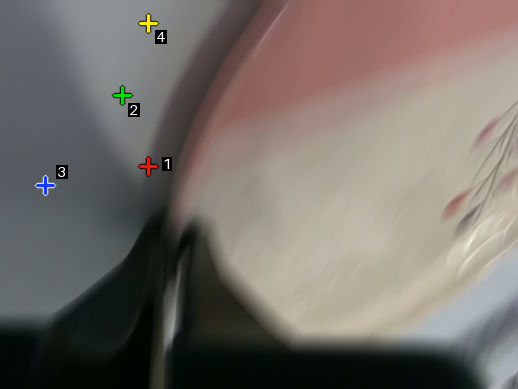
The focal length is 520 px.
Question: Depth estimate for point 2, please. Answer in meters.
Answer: 0.118 metres

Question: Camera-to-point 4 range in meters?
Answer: 0.111 metres

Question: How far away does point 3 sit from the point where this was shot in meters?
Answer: 0.122 metres

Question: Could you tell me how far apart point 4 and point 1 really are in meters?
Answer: 0.039 metres

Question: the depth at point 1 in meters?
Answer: 0.135 metres

